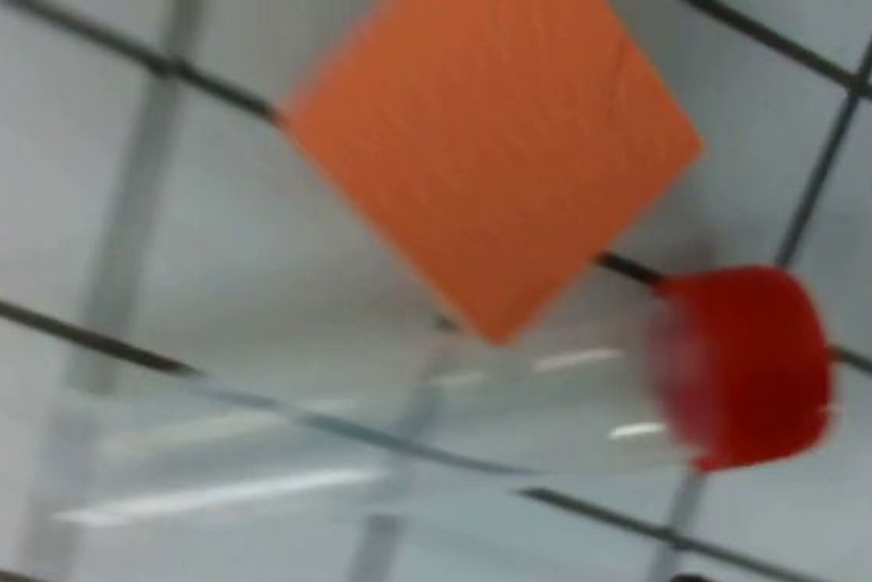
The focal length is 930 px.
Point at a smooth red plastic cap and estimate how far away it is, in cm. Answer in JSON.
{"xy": [742, 363], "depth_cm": 15.0}
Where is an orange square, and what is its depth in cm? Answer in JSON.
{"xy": [486, 140], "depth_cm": 13.3}
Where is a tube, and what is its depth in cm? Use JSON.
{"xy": [422, 418], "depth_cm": 15.9}
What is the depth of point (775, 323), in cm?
15.0
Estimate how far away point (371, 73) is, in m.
0.130
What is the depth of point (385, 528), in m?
0.158
